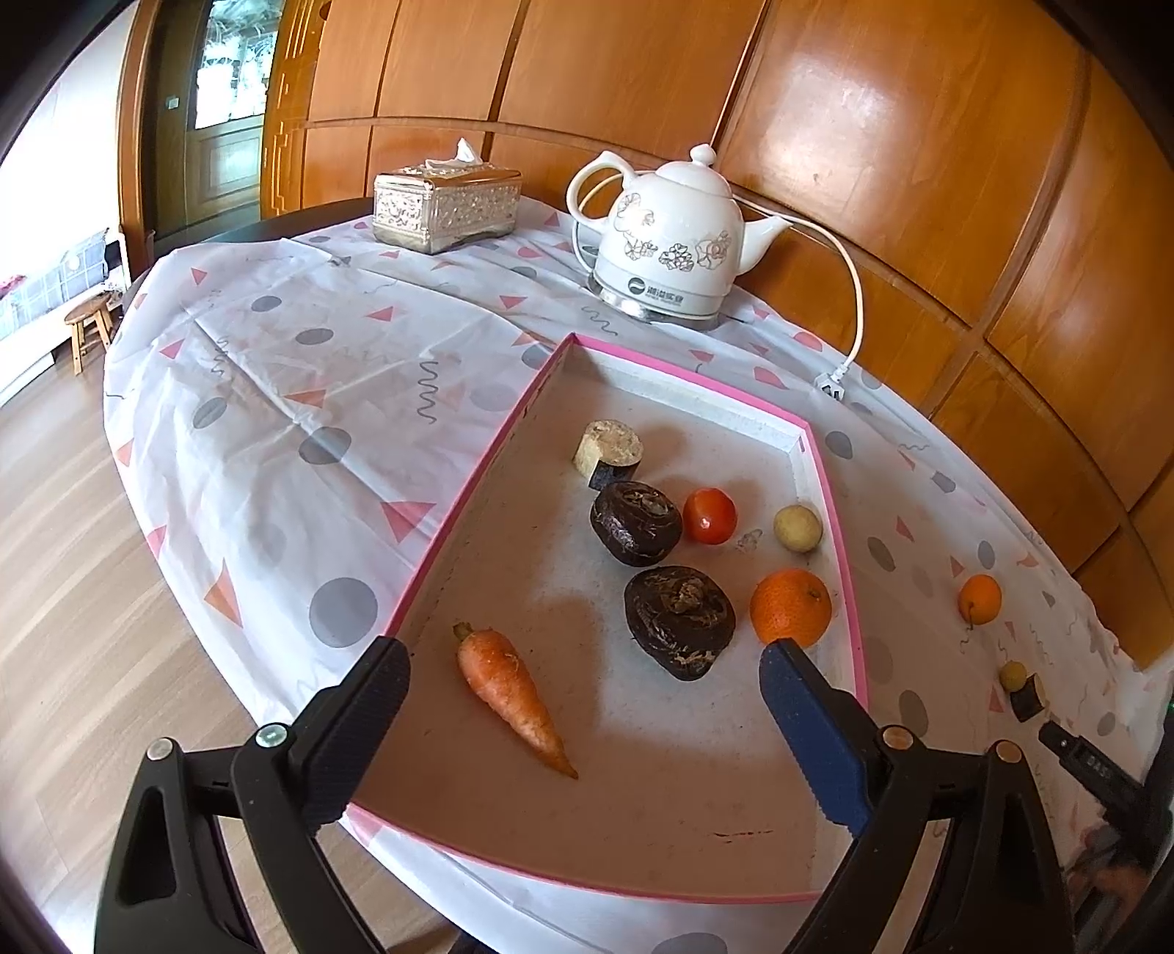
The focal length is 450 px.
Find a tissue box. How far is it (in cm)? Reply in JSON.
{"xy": [430, 207], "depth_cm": 39.3}
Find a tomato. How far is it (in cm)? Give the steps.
Pixel: (711, 514)
Opposite edges: (709, 487), (709, 544)
Size in pixels = 544 - 487 = 57 px
True size ≈ 2.8 cm
Distance = focal length × true size / size in pixels = 450 × 2.8 / 57 = 22.1 cm
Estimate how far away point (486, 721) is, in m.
0.14
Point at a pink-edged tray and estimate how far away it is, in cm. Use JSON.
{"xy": [690, 800], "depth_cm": 13.9}
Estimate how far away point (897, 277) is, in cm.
37.1
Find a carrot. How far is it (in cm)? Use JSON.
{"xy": [491, 664], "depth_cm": 14.0}
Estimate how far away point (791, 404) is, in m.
0.34
